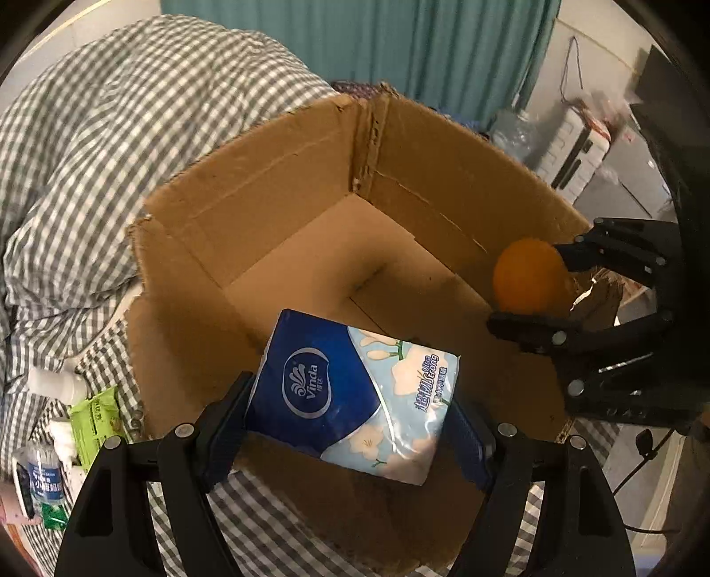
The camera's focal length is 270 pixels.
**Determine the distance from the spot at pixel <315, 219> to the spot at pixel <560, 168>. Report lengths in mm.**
1456 millimeters

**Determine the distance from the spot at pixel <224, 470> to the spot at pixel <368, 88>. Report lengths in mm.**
1931 millimeters

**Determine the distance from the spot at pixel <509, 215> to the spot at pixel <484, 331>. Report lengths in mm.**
124 millimeters

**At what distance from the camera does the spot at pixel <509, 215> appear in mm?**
198 millimeters

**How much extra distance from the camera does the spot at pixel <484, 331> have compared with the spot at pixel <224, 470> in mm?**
192 millimeters

